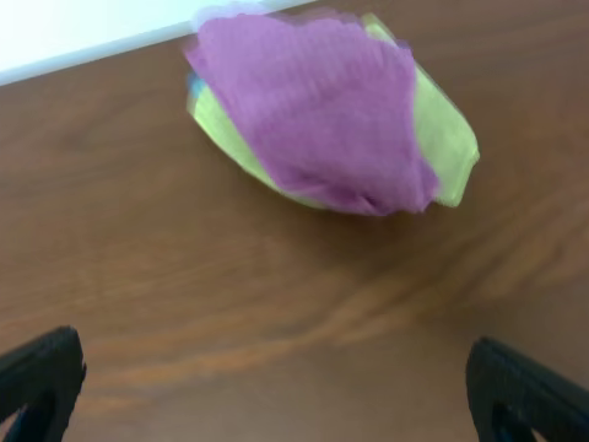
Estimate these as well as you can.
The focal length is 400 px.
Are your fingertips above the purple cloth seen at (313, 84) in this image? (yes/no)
no
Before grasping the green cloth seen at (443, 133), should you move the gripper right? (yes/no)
yes
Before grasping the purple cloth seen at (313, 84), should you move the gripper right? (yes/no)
yes
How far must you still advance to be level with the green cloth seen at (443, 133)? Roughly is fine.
24 cm
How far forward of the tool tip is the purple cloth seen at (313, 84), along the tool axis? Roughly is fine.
24 cm
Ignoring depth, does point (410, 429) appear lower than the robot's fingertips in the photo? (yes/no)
yes
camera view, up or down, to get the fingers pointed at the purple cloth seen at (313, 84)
up
